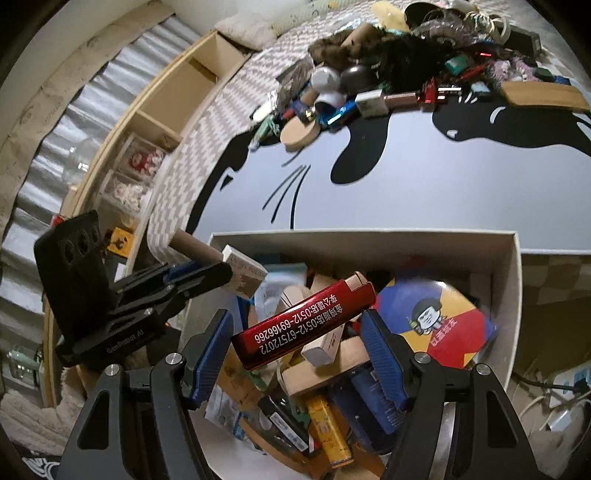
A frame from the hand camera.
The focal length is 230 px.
(1) Camera-wise, the red lighter at x=305, y=321 or the spot at pixel x=196, y=384, which is closer? Format: JSON
Solution: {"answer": "spot at pixel x=196, y=384"}
(2) i need the depth for the spot at pixel x=116, y=319
In inches, please. Format: JSON
Solution: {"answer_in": 4.8}
(3) How far into the scene is the spot at pixel x=417, y=363, counting from the camera? In inches, please. Format: JSON
Solution: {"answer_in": 2.7}
(4) How far away from the viewer does the spot at pixel x=398, y=147 sit? In inches, please. Format: JSON
Solution: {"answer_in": 8.2}
(5) Can you tell me which is farther away, the spot at pixel x=362, y=354 or the spot at pixel x=254, y=243? Format: JSON
Solution: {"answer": "spot at pixel x=254, y=243"}
(6) Tell me the distance between the camera and the spot at pixel x=294, y=396. In inches, please. Format: JSON
Solution: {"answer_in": 7.0}
